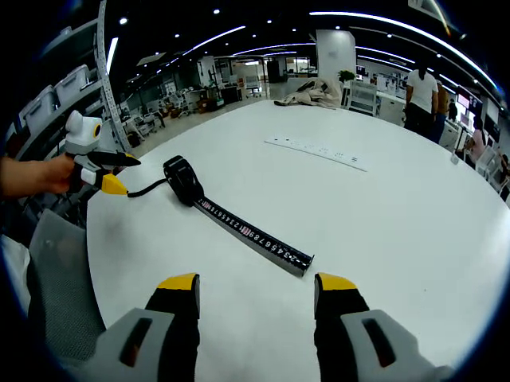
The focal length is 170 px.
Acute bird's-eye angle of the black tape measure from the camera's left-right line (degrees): 37°
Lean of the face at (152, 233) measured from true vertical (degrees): 90°
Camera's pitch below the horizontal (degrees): 40°
